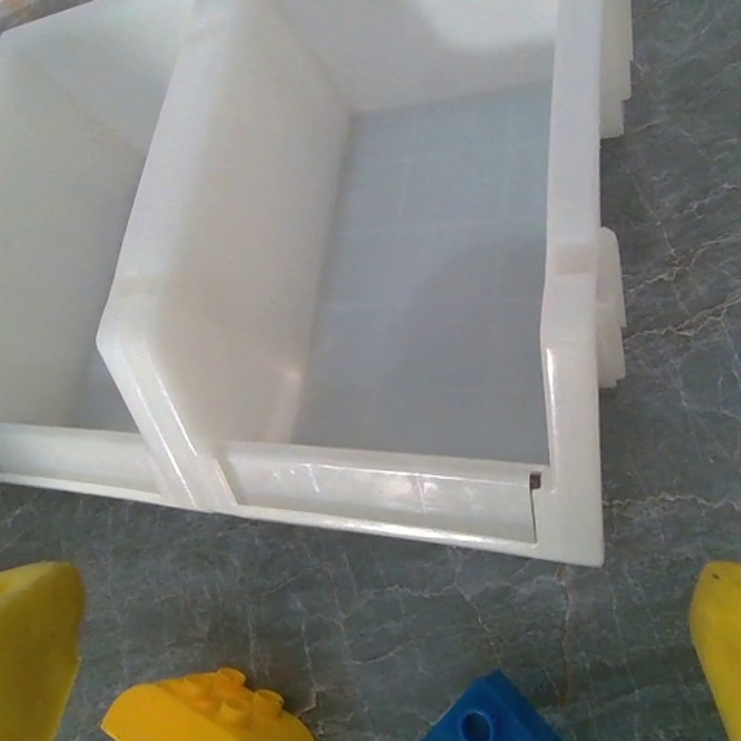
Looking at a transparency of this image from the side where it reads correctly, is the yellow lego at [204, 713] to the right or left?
left
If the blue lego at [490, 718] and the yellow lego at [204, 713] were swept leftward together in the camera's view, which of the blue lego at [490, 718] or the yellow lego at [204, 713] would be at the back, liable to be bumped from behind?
the blue lego
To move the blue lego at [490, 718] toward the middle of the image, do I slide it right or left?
left
